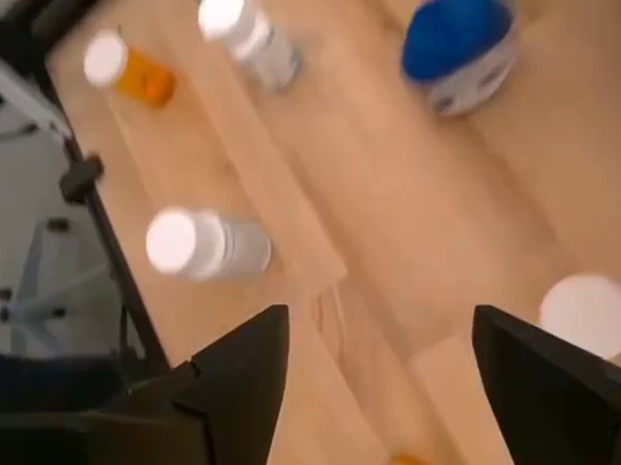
Operator: Moving left or right — which one takes the gripper away from the white cap at pixel (587, 311)?
Robot: Left
Operator: Seen from the wrist camera, is moving the blue bottle toward the white cap at pixel (587, 311) a move to the right or to the left?
Robot: Right
Operator: with the blue bottle as reference, is the white cap at pixel (587, 311) up or down in the image
Robot: Down
